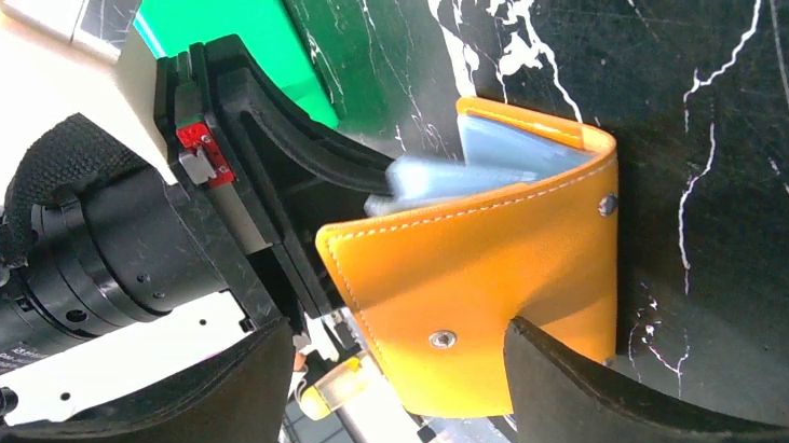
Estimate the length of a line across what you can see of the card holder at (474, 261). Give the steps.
Physical size: about 8.2 cm
Edge pixels: (359, 326), (617, 182)
Size in the image = sqrt((617 - 359)^2 + (326 - 182)^2) = 295 px
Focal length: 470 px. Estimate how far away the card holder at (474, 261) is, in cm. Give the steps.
Distance = focal length * physical size / size in the image = 470 * 8.2 / 295 = 13.1 cm
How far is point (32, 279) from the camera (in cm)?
14.6
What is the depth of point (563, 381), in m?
0.092
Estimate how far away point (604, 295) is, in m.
0.150
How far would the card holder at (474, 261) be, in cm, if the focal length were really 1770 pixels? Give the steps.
Distance = focal length * physical size / size in the image = 1770 * 8.2 / 295 = 49.2 cm
